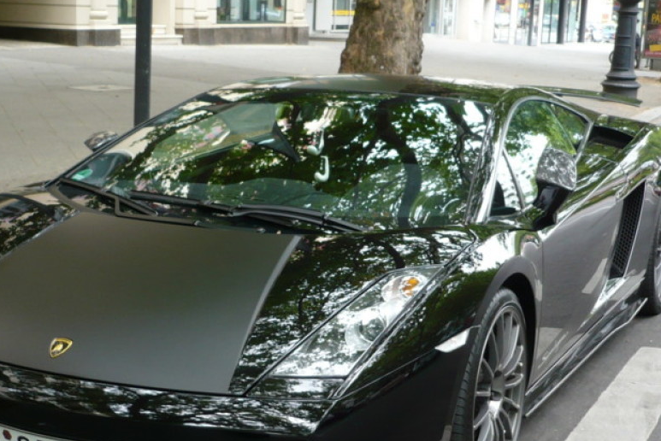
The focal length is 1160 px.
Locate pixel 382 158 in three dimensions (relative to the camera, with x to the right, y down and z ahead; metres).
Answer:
(0.19, -0.23, 4.28)

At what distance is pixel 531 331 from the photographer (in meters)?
4.16

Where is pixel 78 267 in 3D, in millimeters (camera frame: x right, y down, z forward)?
(-810, 150, 3718)

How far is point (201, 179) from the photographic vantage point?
434 centimetres

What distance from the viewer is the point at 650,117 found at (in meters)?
19.5

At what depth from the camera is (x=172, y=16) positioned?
92.1 ft

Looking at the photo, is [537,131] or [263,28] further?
[263,28]

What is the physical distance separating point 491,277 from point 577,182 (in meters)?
1.34

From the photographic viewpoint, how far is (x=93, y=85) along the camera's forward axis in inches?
669

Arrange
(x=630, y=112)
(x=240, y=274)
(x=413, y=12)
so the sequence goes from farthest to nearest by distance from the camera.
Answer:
1. (x=630, y=112)
2. (x=413, y=12)
3. (x=240, y=274)

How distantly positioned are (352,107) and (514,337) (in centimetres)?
117

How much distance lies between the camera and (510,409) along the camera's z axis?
4.08 metres

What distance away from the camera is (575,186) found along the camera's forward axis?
4.59m

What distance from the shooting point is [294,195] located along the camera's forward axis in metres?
4.14

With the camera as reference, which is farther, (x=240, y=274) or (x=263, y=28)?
(x=263, y=28)

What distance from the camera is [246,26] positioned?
3058 cm

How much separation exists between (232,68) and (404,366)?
18866 millimetres

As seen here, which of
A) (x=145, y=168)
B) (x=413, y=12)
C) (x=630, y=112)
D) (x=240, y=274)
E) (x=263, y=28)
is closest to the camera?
(x=240, y=274)

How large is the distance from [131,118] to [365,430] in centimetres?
1091

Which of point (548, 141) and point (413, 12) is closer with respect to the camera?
point (548, 141)

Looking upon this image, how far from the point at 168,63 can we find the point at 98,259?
60.8ft

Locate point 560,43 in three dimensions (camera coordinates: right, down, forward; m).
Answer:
(12.21, -9.40, 62.24)

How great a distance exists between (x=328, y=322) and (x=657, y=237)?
133 inches
